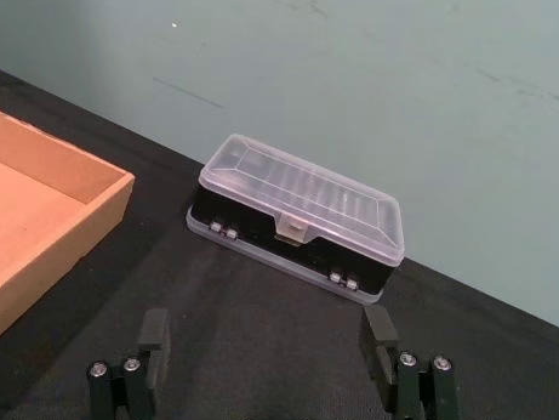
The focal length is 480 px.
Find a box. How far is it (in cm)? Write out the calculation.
Location: (323, 227)
Opposite edges: (199, 176), (402, 260)
Span in pixels = sqrt((402 - 199)^2 + (260 - 176)^2) = 220 px
Actual span: about 15.2 cm
Depth = focal length * actual span / span in pixels = 480 * 15.2 / 220 = 33.2 cm
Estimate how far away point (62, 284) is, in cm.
27.5
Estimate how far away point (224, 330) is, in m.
0.287
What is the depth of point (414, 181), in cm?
66.2
